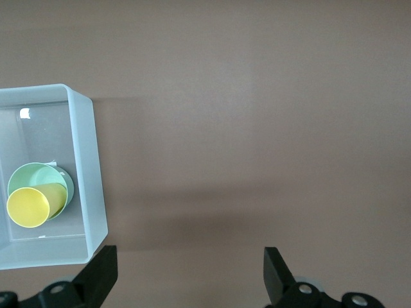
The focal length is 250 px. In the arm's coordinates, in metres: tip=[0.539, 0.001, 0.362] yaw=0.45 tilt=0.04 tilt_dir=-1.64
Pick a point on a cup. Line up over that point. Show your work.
Cup: at (28, 206)
Spot straight below the gripper: (205, 165)
Offset right in the image ~ -0.311 m
Offset up in the image ~ -0.052 m
Image right, in the arm's axes = (cos(yaw), sin(yaw)) = (cos(0.45), sin(0.45)) = (0.900, 0.435)
Image up, in the arm's axes = (-sin(yaw), cos(yaw)) = (-0.435, 0.900)
Move = offset right * image right + offset up * image up = -0.311 * (0.900, 0.435) + (-0.052) * (-0.435, 0.900) = (-0.257, -0.182) m
New position = tip + move = (0.539, 0.001) + (-0.257, -0.182) = (0.282, -0.181) m
Distance to move = sqrt((-0.257)**2 + (-0.182)**2) = 0.315 m
Lined up before the move (within 0.02 m)? 0.315 >= 0.02, so no
